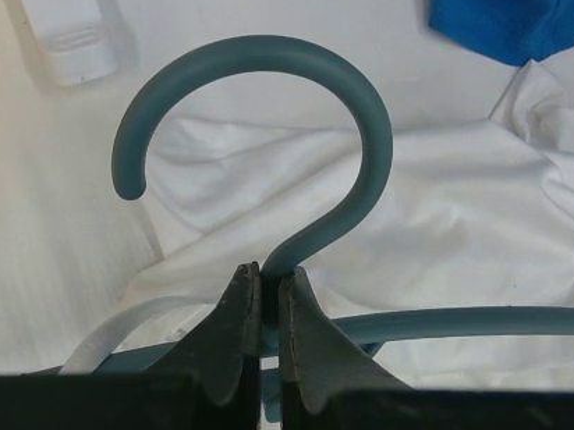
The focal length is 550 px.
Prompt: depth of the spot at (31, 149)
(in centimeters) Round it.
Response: I'd estimate 23 centimeters.

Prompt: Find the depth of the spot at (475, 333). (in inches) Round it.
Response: 6 inches.

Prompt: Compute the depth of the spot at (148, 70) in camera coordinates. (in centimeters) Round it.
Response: Depth: 25 centimeters.

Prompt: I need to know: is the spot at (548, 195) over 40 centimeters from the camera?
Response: no

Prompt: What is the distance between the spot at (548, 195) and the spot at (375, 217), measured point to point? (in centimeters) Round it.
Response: 7 centimeters

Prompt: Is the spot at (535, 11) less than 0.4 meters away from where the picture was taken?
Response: yes

